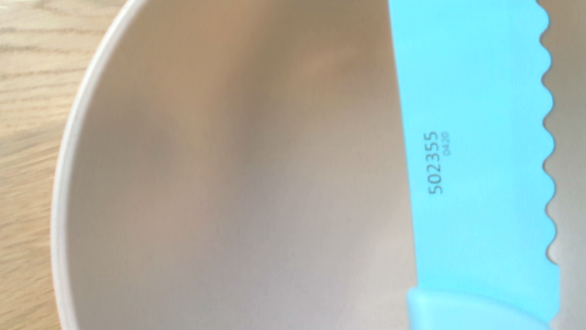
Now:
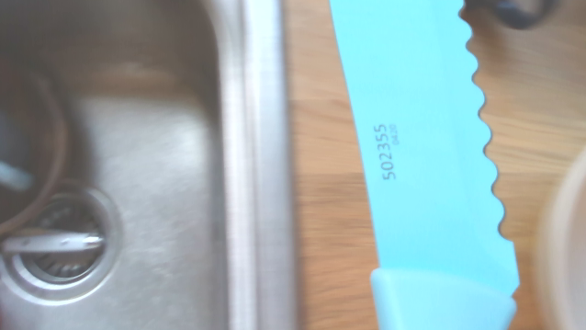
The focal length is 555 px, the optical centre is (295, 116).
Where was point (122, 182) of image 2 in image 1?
out of view
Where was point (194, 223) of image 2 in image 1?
out of view
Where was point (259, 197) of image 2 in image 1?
out of view
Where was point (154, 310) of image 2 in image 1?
out of view
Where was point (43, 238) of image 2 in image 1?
out of view
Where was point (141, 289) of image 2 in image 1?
out of view
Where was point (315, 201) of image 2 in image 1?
out of view
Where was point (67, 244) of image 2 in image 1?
out of view
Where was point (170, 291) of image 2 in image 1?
out of view
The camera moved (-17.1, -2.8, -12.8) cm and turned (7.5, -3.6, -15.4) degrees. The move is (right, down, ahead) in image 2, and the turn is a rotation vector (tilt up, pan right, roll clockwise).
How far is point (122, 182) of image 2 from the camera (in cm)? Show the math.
Match in image 1: out of view, so can't triangulate
Estimated depth ~ 56.2 cm
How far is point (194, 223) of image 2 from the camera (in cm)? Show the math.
Match in image 1: out of view, so can't triangulate
Estimated depth ~ 55.2 cm
